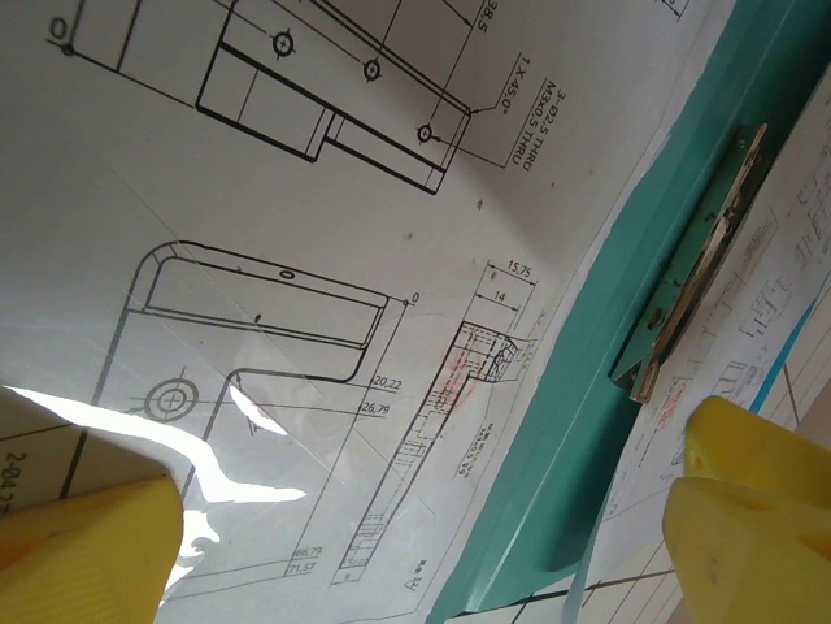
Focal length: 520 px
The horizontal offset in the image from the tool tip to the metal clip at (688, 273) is 0.089 metres right.
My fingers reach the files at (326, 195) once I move 0.016 metres left, 0.052 metres up and 0.017 metres forward.
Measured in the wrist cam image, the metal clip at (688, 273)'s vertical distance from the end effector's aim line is 0.010 metres up.
